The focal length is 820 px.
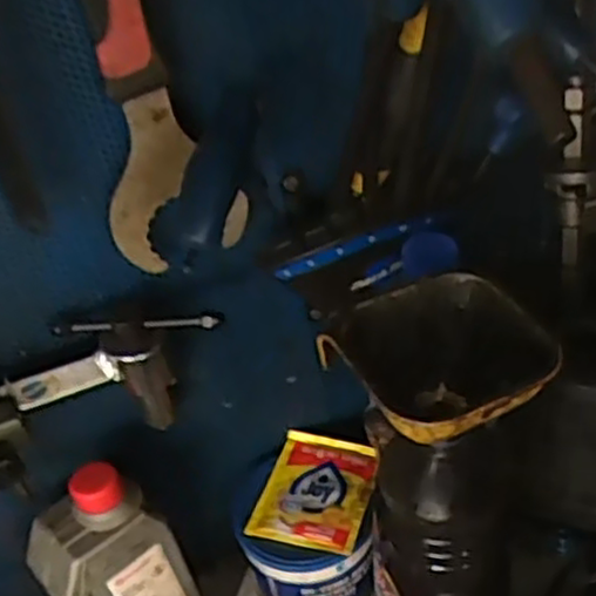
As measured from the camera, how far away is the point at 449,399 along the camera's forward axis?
42.4cm

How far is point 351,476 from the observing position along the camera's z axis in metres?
0.61

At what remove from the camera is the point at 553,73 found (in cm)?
41.4

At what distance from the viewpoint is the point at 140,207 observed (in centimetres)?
47.7

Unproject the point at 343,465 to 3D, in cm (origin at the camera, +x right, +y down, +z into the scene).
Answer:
(3.4, 12.8, 61.7)

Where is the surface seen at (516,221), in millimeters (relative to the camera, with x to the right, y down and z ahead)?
(154, -53, 572)

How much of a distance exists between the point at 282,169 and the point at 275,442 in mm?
224

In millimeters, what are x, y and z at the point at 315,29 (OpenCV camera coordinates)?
(11, -131, 432)

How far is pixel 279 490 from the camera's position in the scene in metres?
0.60

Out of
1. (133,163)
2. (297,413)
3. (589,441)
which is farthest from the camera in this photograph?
(297,413)

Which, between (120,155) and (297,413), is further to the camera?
(297,413)

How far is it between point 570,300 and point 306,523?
262 mm

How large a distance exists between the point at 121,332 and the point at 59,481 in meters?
0.14

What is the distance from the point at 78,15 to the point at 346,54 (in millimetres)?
128

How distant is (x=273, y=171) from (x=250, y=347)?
0.13m

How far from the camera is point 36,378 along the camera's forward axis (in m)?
0.50

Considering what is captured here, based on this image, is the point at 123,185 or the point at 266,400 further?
the point at 266,400

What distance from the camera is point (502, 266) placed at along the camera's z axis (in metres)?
0.60

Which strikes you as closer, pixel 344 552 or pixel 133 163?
pixel 133 163

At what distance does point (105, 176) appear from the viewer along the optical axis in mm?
484

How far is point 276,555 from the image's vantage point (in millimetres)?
569

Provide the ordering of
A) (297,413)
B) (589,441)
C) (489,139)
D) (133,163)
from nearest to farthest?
(133,163) < (489,139) < (589,441) < (297,413)

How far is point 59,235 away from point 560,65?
28.2 centimetres
